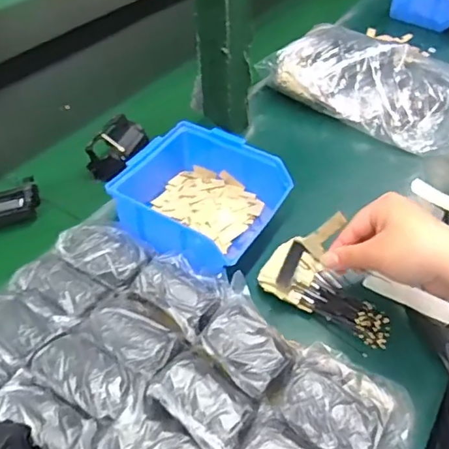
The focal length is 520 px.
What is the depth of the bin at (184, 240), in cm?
50.2
